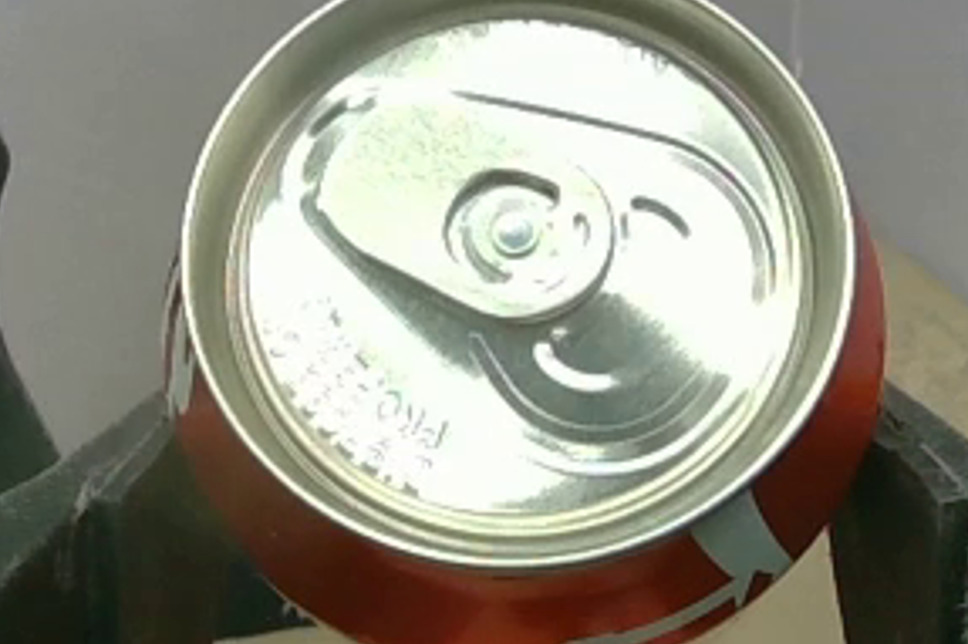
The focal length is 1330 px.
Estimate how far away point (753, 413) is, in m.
0.102
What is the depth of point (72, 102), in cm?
57.1
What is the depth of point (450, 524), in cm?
9.9
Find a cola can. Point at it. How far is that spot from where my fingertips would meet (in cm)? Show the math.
Where the fingertips would meet: pixel (531, 397), depth ≈ 15.0 cm
Cola can: pixel (531, 325), depth ≈ 10.5 cm
Ahead = object depth - fingertip depth = 10.5 - 15.0 = -4.5 cm
Right of the fingertips ≈ 0.0 cm
Down from the fingertips ≈ -1.0 cm
Straight-line distance = sqrt(ahead^2 + right^2 + down^2) = sqrt((-4.5)^2 + 0.0^2 + (-1.0)^2) = 4.6 cm
